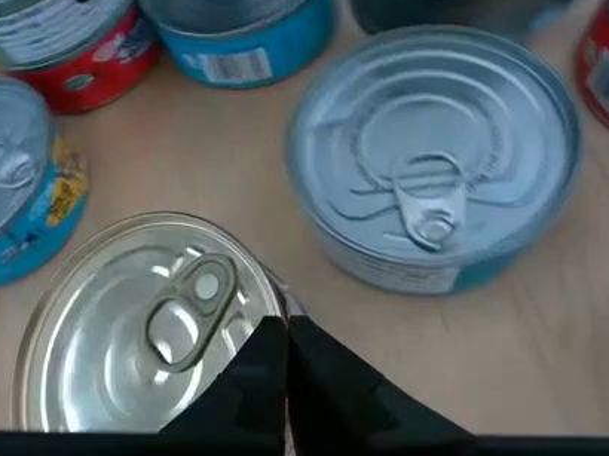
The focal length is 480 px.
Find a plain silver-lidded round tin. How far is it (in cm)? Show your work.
Location: (434, 141)
Opposite edges: (321, 237), (546, 66)
Apparent size = √((546 − 321)² + (237 − 66)²) = 283 px
Actual size ≈ 8.5 cm
Depth = focal length × actual size ÷ apparent size = 480 × 8.5 ÷ 283 = 14.4 cm
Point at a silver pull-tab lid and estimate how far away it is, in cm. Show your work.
Location: (434, 213)
Opposite edges: (401, 211), (465, 192)
Apparent size = √((465 − 401)² + (211 − 192)²) = 67 px
Actual size ≈ 1.9 cm
Depth = focal length × actual size ÷ apparent size = 480 × 1.9 ÷ 67 = 13.6 cm
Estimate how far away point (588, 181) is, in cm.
16.1
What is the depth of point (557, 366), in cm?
14.3
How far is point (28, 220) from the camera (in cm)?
18.4
